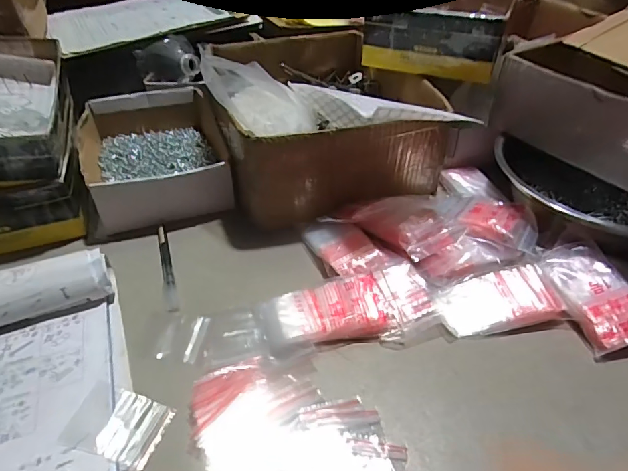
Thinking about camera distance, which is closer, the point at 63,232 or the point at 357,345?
the point at 357,345

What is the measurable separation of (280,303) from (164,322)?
11.2 centimetres

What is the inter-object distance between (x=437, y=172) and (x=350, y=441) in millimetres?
350

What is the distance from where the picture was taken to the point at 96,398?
34.3 cm

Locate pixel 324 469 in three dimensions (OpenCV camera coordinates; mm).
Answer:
(8, 167, 309)

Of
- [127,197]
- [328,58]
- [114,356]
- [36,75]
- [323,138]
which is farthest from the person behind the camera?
[328,58]

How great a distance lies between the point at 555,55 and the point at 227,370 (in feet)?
1.831

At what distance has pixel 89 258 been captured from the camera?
1.343 ft

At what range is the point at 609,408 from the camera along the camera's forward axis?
35.7 centimetres

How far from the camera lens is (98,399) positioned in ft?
1.124

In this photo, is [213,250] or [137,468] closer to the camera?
[137,468]

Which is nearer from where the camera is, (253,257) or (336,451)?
(336,451)

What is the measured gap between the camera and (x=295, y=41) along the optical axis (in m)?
0.706

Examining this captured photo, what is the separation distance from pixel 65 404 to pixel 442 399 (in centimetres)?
30.0

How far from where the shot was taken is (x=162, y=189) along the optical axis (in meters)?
0.539

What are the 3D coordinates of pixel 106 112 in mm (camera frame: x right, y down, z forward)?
(-314, -185, 655)

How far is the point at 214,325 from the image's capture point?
1.344 ft

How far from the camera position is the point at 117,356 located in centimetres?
37.4

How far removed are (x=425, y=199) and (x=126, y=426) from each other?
14.58 inches

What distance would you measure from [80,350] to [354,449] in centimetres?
24.4

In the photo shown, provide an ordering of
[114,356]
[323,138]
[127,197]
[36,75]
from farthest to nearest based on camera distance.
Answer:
[36,75]
[127,197]
[323,138]
[114,356]

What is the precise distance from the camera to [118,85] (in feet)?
2.324

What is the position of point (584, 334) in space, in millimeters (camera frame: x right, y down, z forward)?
(249, 91, 400)
